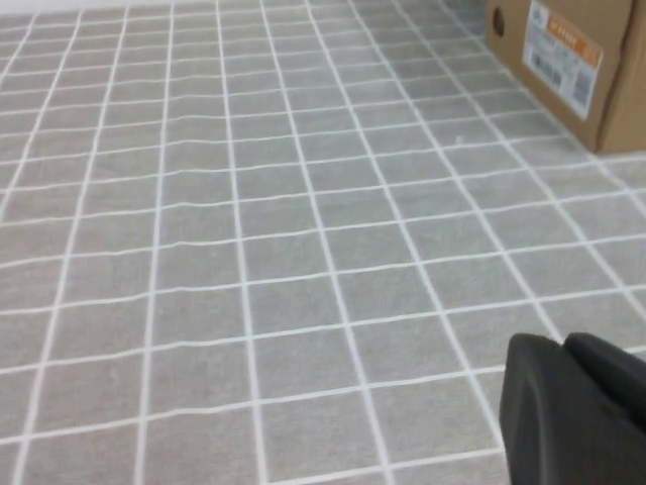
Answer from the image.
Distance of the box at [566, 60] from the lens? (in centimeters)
43.7 cm
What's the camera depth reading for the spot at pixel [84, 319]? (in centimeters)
31.3 cm
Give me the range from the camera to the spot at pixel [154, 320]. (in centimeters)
31.1 cm
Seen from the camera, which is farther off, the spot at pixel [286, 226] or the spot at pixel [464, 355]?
The spot at pixel [286, 226]
